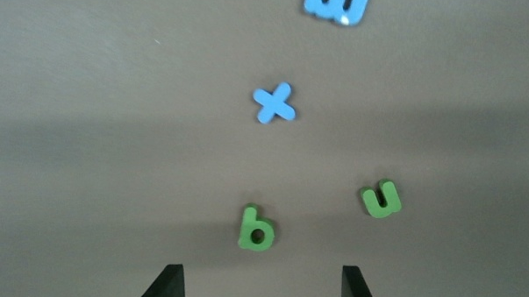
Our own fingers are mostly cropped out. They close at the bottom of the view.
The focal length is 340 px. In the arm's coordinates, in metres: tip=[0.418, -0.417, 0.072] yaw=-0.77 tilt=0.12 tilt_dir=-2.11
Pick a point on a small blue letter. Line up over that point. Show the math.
Small blue letter: at (330, 10)
Where the gripper would land: (265, 228)
Gap right in the picture ≈ 0.044 m
Gap up in the picture ≈ 0.143 m
Picture right, in the arm's axes = (cos(yaw), sin(yaw)) = (cos(-0.77), sin(-0.77)) = (0.718, -0.696)
Picture up, in the arm's axes = (-sin(yaw), cos(yaw)) = (0.696, 0.718)
Move = gap right * picture right + gap up * picture up = 0.044 * (0.718, -0.696) + 0.143 * (0.696, 0.718) = (0.131, 0.072) m
Goal = tip + move = (0.418, -0.417) + (0.131, 0.072) = (0.549, -0.345) m
Length of the move = sqrt(0.131^2 + 0.072^2) = 0.149 m
Lined up to begin with (within 0.02 m)? 0.149 >= 0.02, so no
